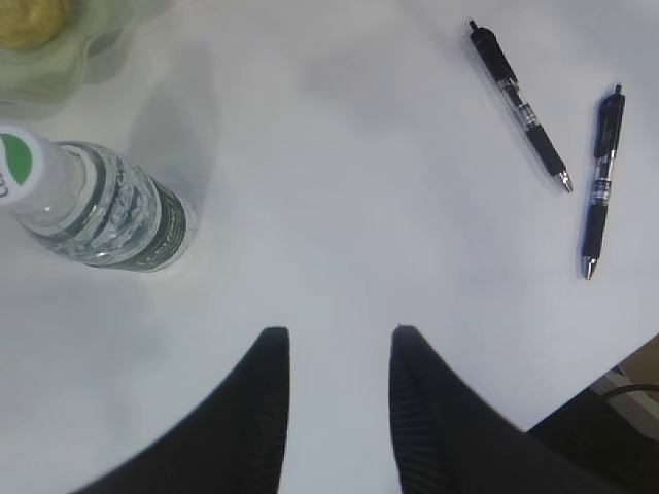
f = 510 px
Input: Numbering the items starting from the image's left edge, which gets number 1, the pen @ (484,38) or the bottle @ (83,201)?
Output: the bottle
Input: Which side of the frame, right or left, is free of the pen @ (484,38)?
Output: left
Input: Cutting a taut straight cable from the camera to each object, which object, the bottle @ (83,201) or the pen @ (484,38), gets the shorter cable?
Output: the bottle
Input: If the camera focused exactly on the bottle @ (83,201), would the pen @ (484,38) be blurred because it lies in front of the focus or behind the focus?
Output: behind the focus
